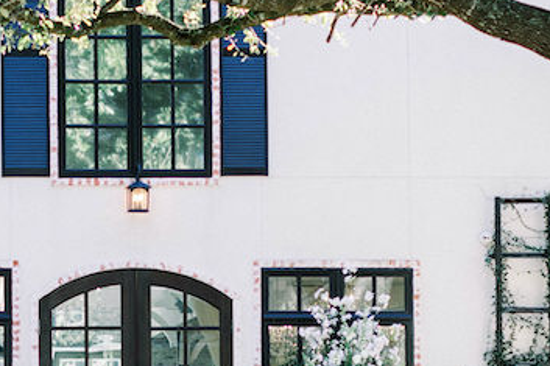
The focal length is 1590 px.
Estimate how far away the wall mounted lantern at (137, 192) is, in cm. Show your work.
Edges: (138, 176), (138, 213)
Actual span ≈ 29.7 cm
Span in pixels = 213 - 176 = 37 px
Distance = focal length · actual span / span in pixels = 1590 · 29.7 / 37 = 1276.3 cm
